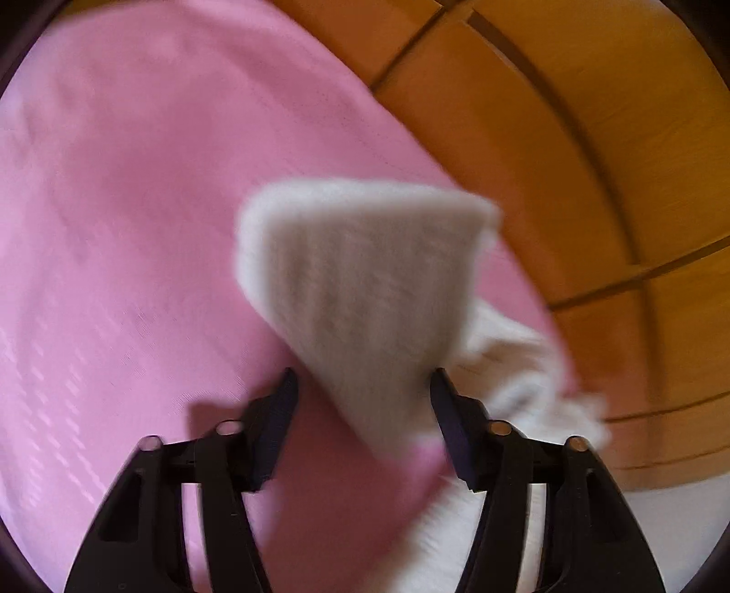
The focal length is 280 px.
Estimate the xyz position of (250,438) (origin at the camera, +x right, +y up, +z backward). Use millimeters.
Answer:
(-34, -39, -73)

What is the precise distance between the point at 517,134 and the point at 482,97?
0.049 m

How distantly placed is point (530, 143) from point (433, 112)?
102 mm

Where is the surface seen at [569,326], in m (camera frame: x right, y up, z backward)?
(0.285, -0.027, -0.313)

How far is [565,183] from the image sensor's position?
210 mm

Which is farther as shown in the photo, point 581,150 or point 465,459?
point 581,150

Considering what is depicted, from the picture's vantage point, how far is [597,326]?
28.7cm

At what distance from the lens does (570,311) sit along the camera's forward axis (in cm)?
29.9

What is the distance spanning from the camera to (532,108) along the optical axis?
17.8 centimetres

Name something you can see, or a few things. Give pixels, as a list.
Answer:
- pink bed sheet [114,228]

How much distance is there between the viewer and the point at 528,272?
29.9cm

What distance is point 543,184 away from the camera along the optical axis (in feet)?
0.734

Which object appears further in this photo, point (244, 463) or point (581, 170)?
point (581, 170)

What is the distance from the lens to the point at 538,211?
0.808 ft

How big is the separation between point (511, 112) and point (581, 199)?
113mm

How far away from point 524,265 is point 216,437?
339 mm

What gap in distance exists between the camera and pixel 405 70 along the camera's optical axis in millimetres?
208

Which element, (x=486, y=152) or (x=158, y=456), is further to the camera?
(x=486, y=152)
